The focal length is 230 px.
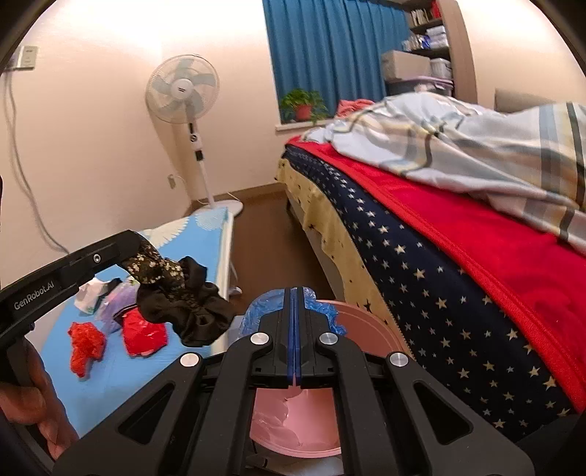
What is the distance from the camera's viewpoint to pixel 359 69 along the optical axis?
70.34 inches

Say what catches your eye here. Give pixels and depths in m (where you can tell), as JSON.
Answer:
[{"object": "pink bin", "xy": [366, 330], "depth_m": 0.327}, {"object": "bed", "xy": [440, 286], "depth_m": 0.176}, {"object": "potted plant", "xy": [304, 104], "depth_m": 1.589}, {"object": "black floral-print cloth", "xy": [183, 297]}, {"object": "blue plastic liner", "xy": [330, 310]}, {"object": "low blue table", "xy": [121, 370], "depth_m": 0.222}]

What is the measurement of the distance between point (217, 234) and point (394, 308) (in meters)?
0.42

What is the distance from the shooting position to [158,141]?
3.562 feet

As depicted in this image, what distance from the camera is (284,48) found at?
1.61m

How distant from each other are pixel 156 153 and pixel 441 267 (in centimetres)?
139.3

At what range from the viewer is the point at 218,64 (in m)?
1.14

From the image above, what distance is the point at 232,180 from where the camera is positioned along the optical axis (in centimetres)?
158.8

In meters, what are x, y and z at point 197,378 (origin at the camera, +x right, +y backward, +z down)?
(-0.031, -0.058, 0.044)

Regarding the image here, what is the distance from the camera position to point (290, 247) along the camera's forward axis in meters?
1.10

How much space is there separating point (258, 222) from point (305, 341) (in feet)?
4.30

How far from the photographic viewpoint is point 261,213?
145.6 cm

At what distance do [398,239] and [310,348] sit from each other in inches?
8.12

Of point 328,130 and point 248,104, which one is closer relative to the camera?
point 328,130

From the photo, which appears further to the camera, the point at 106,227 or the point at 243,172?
the point at 243,172

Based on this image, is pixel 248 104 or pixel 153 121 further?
pixel 248 104

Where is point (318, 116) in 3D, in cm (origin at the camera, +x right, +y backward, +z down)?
(20.9, -165.4, -102.0)

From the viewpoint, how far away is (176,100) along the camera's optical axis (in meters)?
0.97
